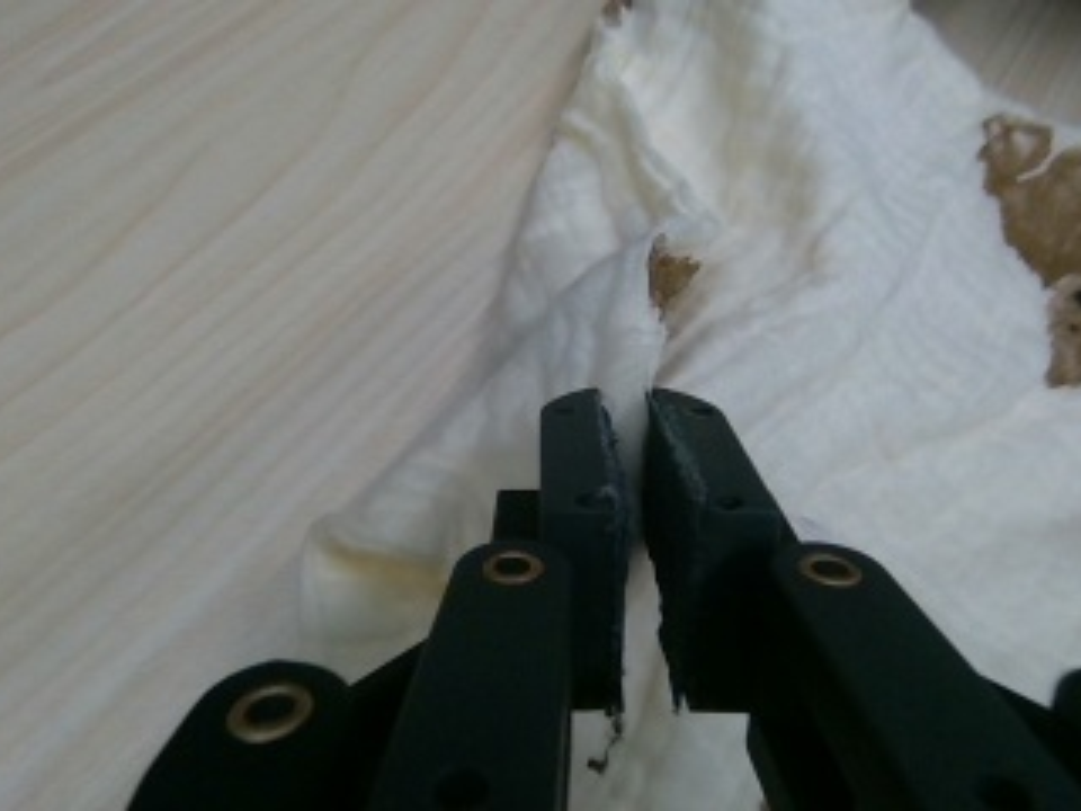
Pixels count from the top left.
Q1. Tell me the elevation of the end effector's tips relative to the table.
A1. 0.041 m

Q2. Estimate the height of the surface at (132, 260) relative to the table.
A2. 0.000 m

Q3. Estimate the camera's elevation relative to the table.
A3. 0.145 m

